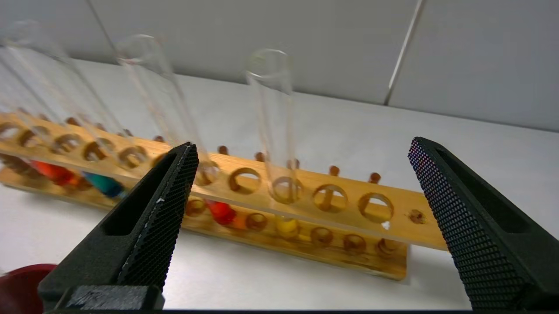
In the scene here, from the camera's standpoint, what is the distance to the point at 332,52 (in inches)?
12.95

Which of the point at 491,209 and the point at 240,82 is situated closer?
the point at 491,209

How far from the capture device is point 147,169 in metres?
0.206

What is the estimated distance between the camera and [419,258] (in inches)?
9.81

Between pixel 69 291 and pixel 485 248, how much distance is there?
0.341 feet

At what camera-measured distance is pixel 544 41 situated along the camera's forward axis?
0.264m

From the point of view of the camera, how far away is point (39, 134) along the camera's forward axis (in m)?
0.227

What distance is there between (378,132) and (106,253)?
31.9 cm

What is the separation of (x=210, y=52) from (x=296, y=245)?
0.904ft

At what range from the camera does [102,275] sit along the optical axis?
0.218 ft

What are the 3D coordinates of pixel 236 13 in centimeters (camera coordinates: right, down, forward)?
(-5.2, -16.8, 32.4)

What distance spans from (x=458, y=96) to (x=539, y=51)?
7.8 centimetres

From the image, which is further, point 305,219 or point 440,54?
point 440,54

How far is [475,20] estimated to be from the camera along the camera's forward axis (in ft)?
0.869

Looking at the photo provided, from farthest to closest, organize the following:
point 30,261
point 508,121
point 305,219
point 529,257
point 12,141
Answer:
1. point 508,121
2. point 30,261
3. point 12,141
4. point 305,219
5. point 529,257

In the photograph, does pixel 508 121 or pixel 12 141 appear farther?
pixel 508 121

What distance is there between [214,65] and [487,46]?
31.8cm

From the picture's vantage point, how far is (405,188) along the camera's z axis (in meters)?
0.294

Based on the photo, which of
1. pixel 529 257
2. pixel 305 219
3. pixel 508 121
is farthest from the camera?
pixel 508 121

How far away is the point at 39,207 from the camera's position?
28.6cm

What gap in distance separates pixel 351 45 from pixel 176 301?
0.306 metres

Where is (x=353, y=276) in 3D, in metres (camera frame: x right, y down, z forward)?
(0.061, 0.099, 0.241)

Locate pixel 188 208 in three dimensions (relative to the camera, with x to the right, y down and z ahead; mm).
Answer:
(-89, 46, 269)
